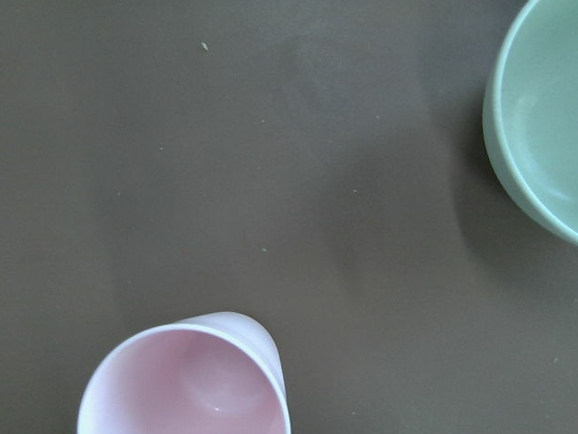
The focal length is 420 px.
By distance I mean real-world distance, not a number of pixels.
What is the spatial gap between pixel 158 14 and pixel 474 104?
18.5 cm

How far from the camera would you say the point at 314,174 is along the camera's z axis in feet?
0.769

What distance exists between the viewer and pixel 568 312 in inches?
8.82

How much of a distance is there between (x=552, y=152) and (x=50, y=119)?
27.6 cm

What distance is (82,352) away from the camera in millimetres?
237

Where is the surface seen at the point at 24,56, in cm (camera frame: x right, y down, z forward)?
(-15.4, -9.3, 24.6)

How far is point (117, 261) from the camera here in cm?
23.8

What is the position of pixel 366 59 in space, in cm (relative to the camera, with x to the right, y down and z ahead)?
(4.3, -8.8, 23.5)

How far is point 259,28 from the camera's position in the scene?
239 millimetres

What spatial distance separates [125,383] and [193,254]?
75mm

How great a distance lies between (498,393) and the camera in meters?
0.224

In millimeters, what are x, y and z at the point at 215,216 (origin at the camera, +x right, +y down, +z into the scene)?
(-41, -1, 236)

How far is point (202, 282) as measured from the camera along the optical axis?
23.5cm

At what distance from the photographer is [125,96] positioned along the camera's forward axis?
242 millimetres

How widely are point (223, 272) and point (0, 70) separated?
176mm

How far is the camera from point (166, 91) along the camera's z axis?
0.241m

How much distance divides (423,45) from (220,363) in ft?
0.682
